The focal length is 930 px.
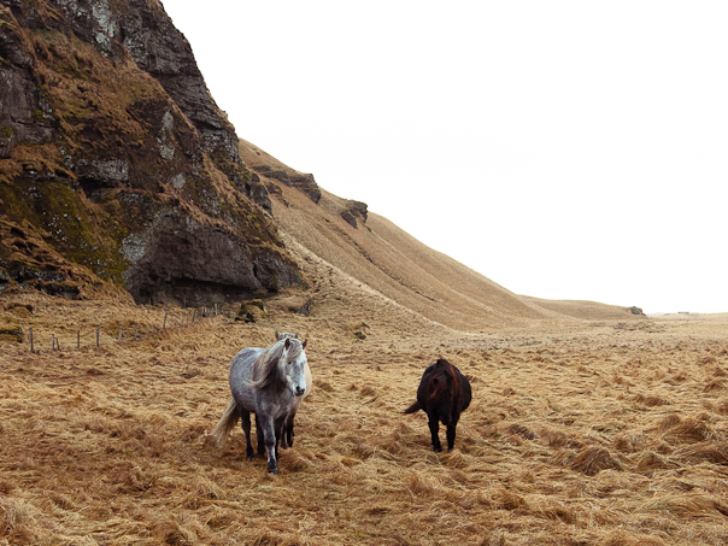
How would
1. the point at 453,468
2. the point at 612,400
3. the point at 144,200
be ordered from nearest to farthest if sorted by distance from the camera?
1. the point at 453,468
2. the point at 612,400
3. the point at 144,200

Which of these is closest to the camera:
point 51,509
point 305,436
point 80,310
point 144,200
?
point 51,509

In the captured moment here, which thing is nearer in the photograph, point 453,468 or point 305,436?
point 453,468

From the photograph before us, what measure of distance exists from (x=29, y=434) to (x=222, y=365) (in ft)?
50.5

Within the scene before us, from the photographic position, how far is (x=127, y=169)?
5926 cm

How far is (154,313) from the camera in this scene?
48.2m

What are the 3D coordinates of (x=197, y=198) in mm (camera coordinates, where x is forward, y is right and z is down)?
(64719, -11666, -4981)

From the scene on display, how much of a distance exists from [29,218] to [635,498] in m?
45.2

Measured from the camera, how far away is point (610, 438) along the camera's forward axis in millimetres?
14317

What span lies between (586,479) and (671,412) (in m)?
5.24

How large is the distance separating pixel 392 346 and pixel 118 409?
30.3 metres

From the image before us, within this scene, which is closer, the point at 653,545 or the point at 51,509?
the point at 653,545

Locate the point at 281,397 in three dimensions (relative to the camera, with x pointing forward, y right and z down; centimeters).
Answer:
(1311, -119, 179)

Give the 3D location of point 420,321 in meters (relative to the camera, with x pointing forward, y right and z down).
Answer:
(72.60, 4.13, 3.93)

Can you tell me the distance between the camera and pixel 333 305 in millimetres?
67359

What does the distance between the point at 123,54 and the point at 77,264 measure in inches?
1006

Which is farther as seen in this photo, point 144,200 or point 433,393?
point 144,200

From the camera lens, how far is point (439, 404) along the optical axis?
14039 millimetres

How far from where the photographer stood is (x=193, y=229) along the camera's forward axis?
194 ft

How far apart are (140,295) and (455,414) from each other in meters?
42.6

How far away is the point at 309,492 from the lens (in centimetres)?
1109

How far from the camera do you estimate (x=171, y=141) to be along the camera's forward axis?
65492 millimetres

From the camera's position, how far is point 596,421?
16589mm
